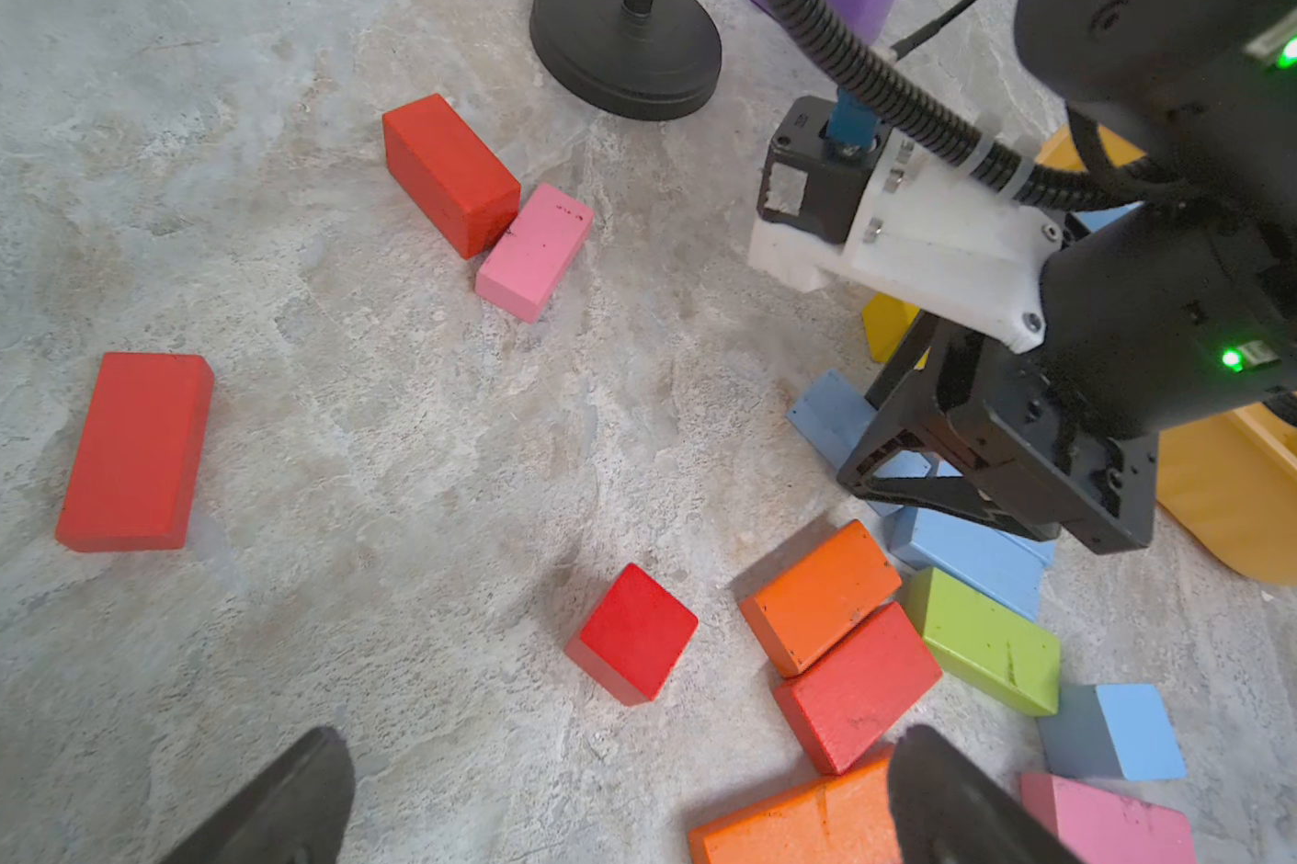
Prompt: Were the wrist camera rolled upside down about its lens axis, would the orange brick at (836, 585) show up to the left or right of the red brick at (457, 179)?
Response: left

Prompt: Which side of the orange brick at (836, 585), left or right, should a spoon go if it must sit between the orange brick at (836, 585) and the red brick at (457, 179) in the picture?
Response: left

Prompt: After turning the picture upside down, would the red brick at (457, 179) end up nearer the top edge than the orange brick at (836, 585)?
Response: no

